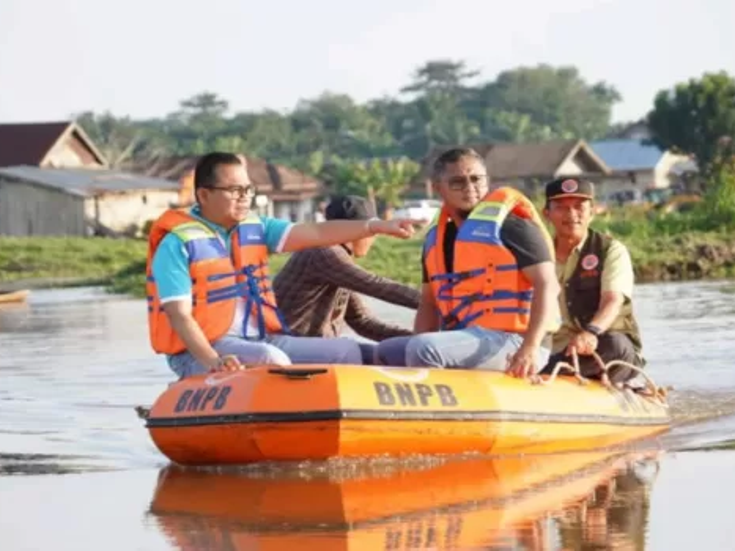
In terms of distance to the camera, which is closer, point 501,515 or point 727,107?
point 501,515

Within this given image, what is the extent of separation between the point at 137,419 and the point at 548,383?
3403mm

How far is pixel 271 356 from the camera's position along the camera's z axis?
10.0 meters

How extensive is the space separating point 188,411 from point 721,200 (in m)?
23.9

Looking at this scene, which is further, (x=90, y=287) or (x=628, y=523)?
(x=90, y=287)

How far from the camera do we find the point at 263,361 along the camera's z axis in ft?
32.9

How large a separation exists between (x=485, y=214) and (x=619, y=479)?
148 cm

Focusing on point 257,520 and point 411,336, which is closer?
point 257,520

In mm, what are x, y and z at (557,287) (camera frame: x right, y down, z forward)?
(937, 58, 10086)

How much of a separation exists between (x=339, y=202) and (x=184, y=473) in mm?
1803

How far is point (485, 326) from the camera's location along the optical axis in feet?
33.7

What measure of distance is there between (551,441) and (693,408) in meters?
2.39

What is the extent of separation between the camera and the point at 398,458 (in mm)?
9883

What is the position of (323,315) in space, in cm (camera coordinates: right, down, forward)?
(-24, 22, 1116)

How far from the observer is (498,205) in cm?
1005

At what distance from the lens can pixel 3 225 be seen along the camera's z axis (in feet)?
170

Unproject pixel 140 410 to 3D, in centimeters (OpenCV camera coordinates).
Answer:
(-120, 71, 1084)

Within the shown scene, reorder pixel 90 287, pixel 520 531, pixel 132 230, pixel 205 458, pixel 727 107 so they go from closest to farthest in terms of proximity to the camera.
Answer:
pixel 520 531 < pixel 205 458 < pixel 90 287 < pixel 132 230 < pixel 727 107

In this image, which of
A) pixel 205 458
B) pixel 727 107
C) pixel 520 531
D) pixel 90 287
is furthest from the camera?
pixel 727 107

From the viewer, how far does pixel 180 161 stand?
73185mm

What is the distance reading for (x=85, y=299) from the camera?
96.9 feet

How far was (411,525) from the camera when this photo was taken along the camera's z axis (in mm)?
8242

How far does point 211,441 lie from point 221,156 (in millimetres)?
1386
